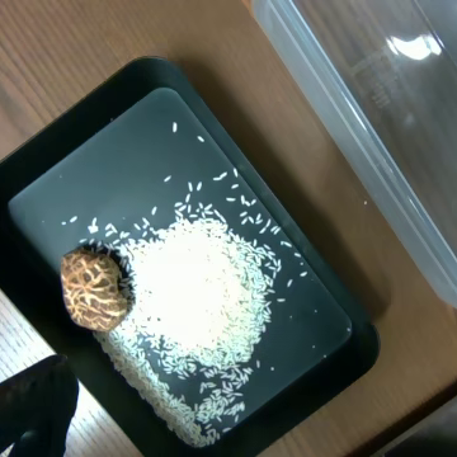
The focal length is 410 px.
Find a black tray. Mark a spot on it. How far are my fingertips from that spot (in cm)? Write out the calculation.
Where the fingertips would meet: pixel (268, 375), depth ≈ 9.5 cm
Black tray: pixel (17, 207), depth ≈ 31.2 cm
Ahead = object depth − fingertip depth = 31.2 − 9.5 = 21.7 cm
Right of the fingertips ≈ -19.4 cm
Down from the fingertips ≈ -5.0 cm
Distance = √(ahead² + right² + down²) = √(21.7² + (-19.4)² + (-5.0)²) = 29.5 cm
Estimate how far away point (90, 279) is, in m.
0.30
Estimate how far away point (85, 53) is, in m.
0.31
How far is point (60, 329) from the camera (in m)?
0.31
